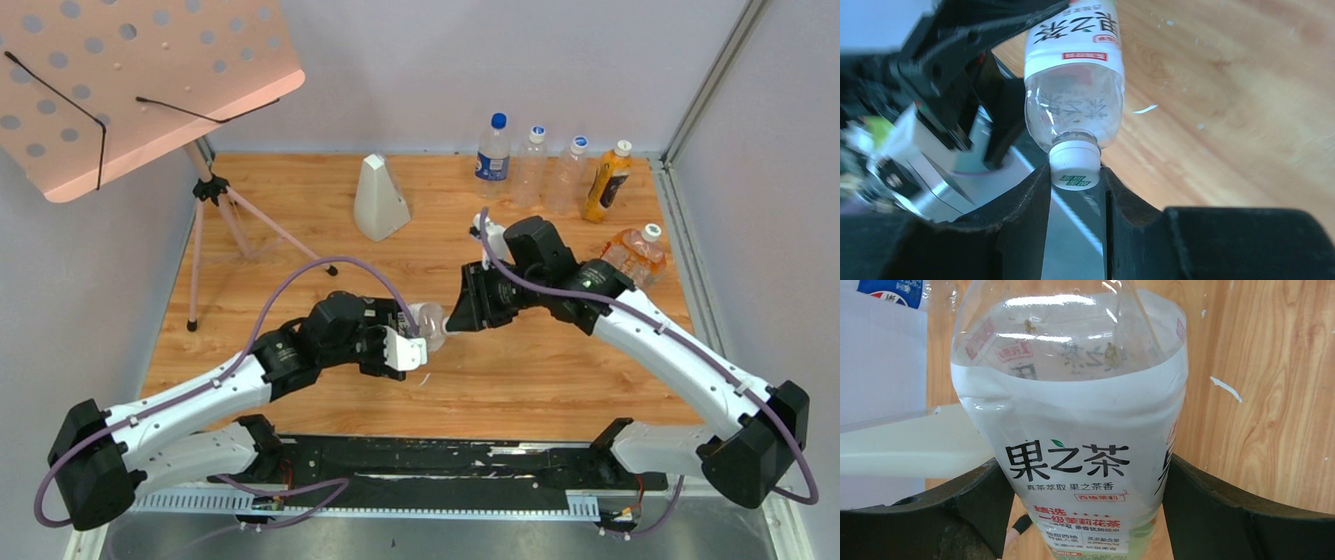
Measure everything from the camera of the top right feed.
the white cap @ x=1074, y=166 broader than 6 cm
no

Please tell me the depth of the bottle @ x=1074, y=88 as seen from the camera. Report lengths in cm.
around 15.6 cm

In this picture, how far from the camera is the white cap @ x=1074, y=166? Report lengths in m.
around 0.141 m

